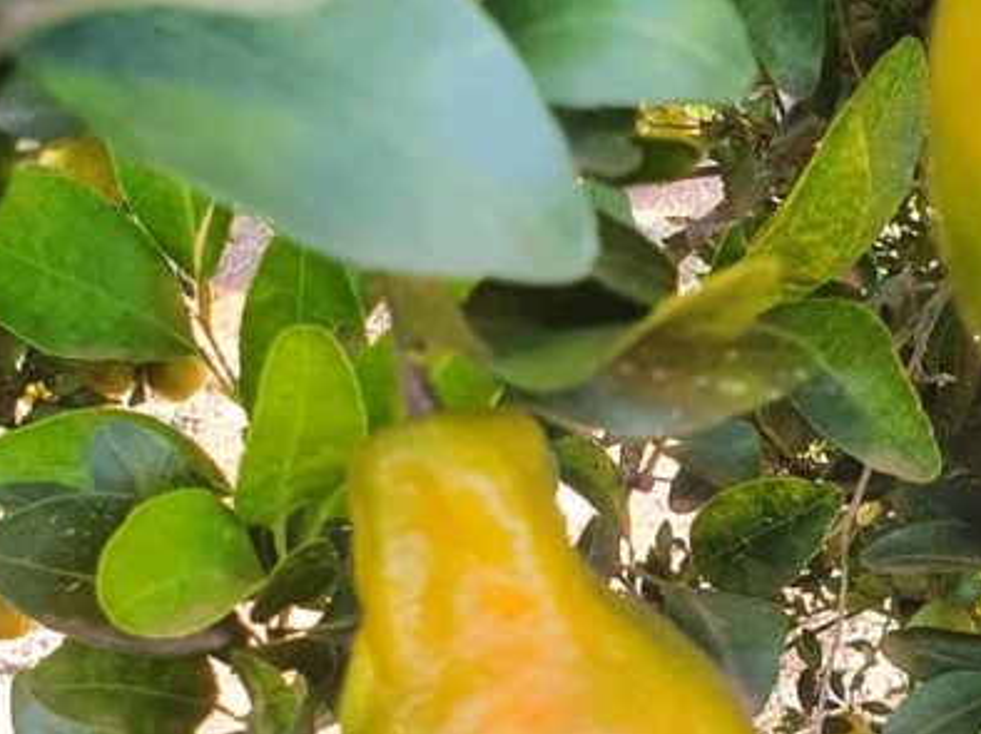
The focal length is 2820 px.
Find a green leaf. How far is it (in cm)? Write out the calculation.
Position in the image: (342, 125)
Opposite edges: (33, 41), (586, 205)
Apparent span = √((586 - 33)² + (205 - 41)²) = 577 px
Actual span ≈ 7.1 cm
Depth = focal length · actual span / apparent span = 2820 · 7.1 / 577 = 34.7 cm
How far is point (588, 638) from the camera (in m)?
0.44
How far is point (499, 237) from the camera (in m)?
0.34
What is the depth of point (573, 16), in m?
0.39
